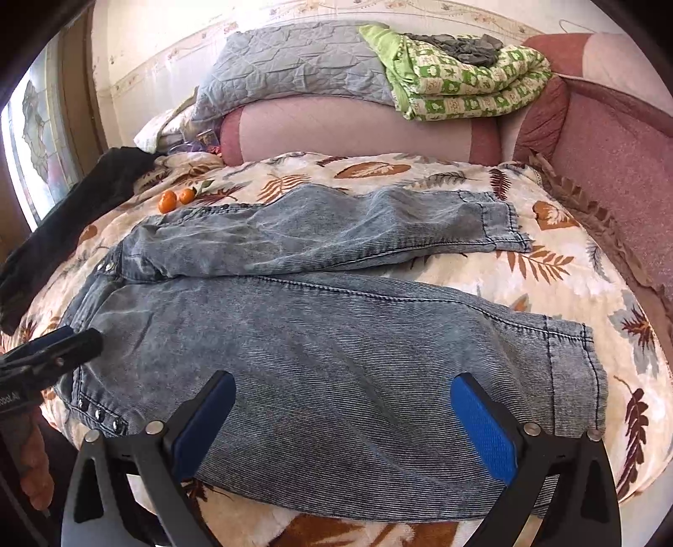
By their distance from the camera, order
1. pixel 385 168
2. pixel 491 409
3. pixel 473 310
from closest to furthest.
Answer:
pixel 491 409 < pixel 473 310 < pixel 385 168

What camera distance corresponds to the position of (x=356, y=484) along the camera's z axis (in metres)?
0.11

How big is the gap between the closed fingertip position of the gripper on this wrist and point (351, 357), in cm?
3.5

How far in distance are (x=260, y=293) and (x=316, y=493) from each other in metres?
0.16

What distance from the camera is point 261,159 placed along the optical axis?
0.61 m

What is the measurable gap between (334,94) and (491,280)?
23.38 inches

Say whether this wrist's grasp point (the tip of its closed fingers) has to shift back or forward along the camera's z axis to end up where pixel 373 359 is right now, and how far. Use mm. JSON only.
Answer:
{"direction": "forward", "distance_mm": 33}

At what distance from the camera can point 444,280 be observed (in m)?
0.23

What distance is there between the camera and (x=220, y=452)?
0.398ft

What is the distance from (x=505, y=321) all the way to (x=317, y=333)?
145 mm

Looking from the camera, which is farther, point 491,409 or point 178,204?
point 178,204

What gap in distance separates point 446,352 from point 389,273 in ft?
0.34

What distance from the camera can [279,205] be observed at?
33.0cm

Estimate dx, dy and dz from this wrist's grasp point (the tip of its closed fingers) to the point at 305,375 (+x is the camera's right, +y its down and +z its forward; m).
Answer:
(-0.024, 0.013, 0.028)

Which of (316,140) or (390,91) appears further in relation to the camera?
(316,140)

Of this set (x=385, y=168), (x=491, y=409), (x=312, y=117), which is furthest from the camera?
(x=312, y=117)

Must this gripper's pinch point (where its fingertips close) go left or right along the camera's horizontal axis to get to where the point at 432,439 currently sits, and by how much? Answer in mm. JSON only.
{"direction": "right", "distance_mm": 50}

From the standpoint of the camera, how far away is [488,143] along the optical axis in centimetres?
51.2

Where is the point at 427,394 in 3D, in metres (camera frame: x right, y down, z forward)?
(0.052, 0.059, 0.142)

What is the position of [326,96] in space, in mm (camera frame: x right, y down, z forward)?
(-37, -513, 514)

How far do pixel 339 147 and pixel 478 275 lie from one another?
51.2 centimetres

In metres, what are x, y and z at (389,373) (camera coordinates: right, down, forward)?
(0.030, 0.048, 0.154)

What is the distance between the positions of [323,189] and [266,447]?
314 millimetres

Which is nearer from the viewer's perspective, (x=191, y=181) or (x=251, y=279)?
(x=251, y=279)

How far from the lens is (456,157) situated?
1.785ft

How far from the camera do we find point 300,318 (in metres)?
0.19

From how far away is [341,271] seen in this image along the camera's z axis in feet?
0.78
